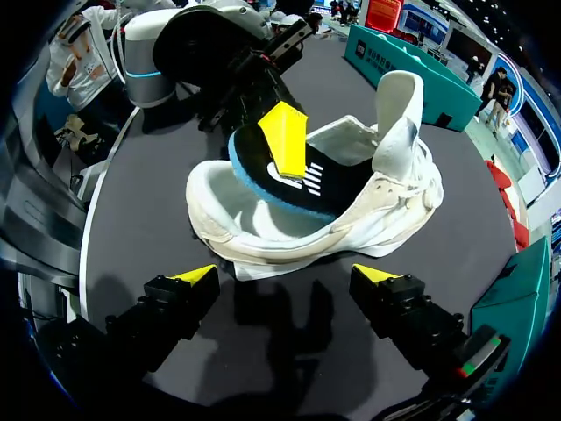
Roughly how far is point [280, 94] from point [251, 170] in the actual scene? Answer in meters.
0.051m.

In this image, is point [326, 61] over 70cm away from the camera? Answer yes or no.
No.

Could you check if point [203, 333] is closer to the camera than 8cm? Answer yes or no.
No.

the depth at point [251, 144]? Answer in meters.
0.093m.

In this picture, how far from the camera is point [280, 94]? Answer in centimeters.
9.5cm.

